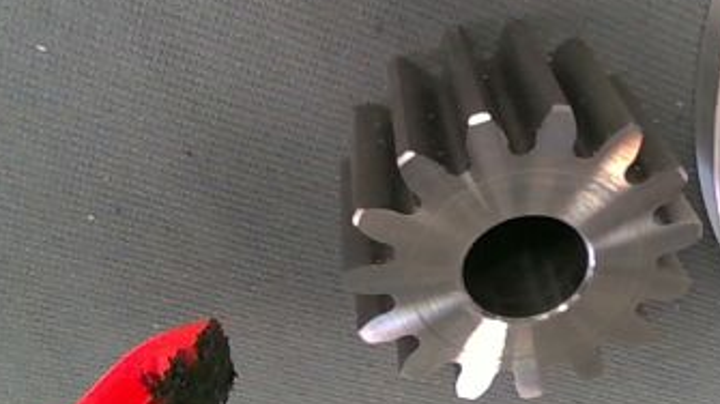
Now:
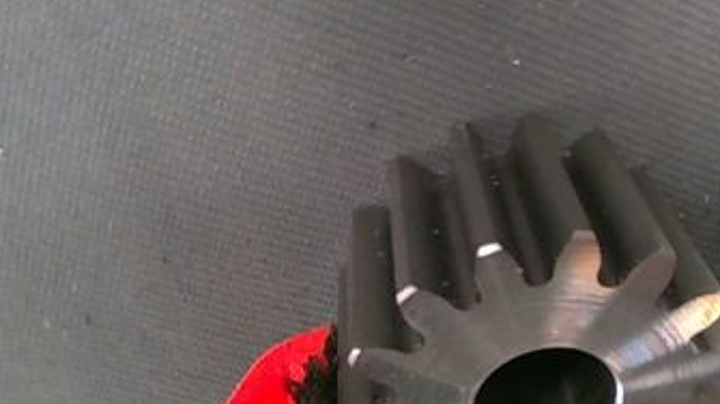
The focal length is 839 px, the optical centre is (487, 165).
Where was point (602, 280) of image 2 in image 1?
[578, 152]
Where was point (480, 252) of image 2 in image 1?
[471, 121]
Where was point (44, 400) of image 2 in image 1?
[76, 288]
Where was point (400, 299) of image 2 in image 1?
[401, 163]
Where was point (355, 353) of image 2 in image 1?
[359, 213]
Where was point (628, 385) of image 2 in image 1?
[605, 253]
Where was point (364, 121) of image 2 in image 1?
[370, 25]
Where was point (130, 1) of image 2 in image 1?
out of view
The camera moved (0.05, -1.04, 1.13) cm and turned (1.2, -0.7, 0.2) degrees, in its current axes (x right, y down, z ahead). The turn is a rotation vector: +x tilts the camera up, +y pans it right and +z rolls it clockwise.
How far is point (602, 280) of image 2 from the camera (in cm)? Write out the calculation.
Same point in image 1: (578, 152)
Lens distortion: small
With the camera's turn undone = (578, 152) rotated by (-1.2, 0.7, -0.2) degrees = (588, 169)
Parallax in y = 169 − 280 = -111 px
Pixels from centre = 169 − 165 = 4 px
Depth = (focal length × move down − pixels from centre × move ahead) / parallax = (839 × (-1.04) − 4 × 1.13) / (-111) = (-872.56 − 4.52) / (-111) = -877.08 / (-111) = 7.9 cm
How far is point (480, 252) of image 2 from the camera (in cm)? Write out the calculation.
Same point in image 1: (471, 121)
Lens distortion: small
With the camera's turn undone = (471, 121) rotated by (-1.2, 0.7, -0.2) degrees = (481, 139)
Parallax in y = 139 − 252 = -113 px
Pixels from centre = 139 − 165 = -26 px
Depth = (focal length × move down − pixels from centre × move ahead) / parallax = (839 × (-1.04) − (-26) × 1.13) / (-113) = (-872.56 − (-29.38)) / (-113) = -843.18 / (-113) = 7.5 cm
